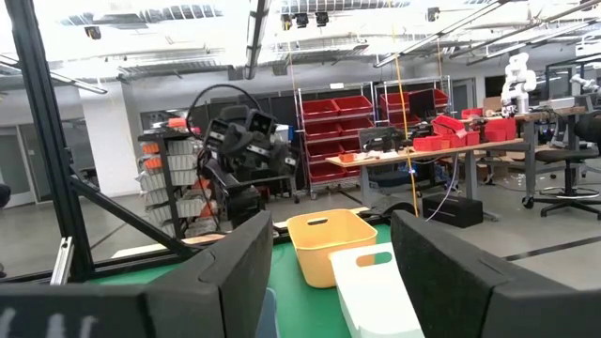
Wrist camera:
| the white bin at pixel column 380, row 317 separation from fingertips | 34.0 cm |
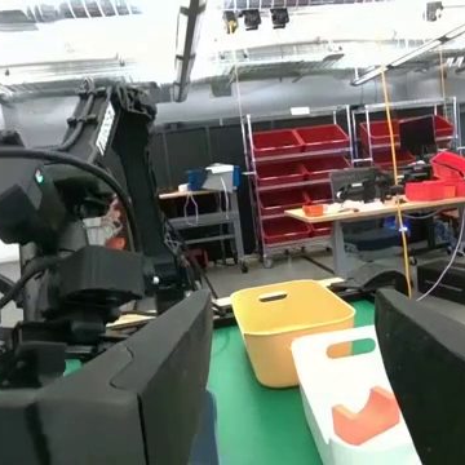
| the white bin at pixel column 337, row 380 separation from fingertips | 35.0 cm |
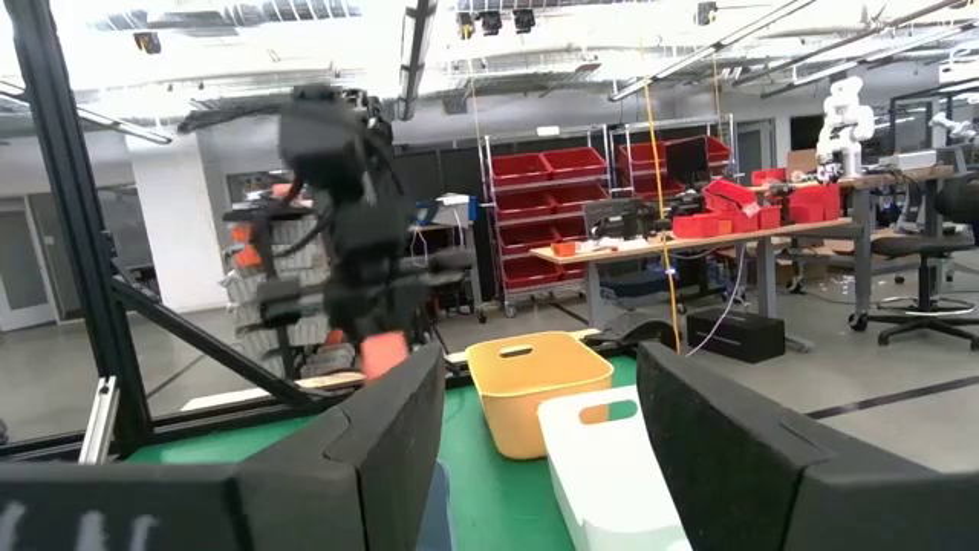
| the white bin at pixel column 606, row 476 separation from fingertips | 34.3 cm |
